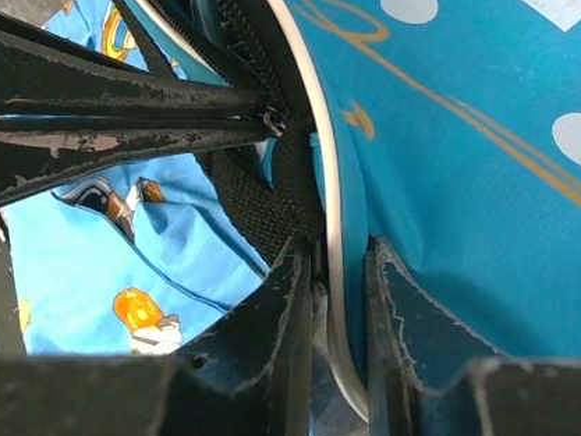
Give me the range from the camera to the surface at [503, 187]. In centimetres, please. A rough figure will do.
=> Around 16 centimetres
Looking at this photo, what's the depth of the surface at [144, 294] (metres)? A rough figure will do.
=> Around 0.34 metres
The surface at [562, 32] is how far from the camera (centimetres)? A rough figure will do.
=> Around 19 centimetres
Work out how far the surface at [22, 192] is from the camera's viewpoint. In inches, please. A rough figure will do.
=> Around 4 inches
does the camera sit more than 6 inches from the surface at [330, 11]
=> Yes
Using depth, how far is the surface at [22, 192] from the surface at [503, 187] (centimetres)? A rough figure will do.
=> Around 12 centimetres
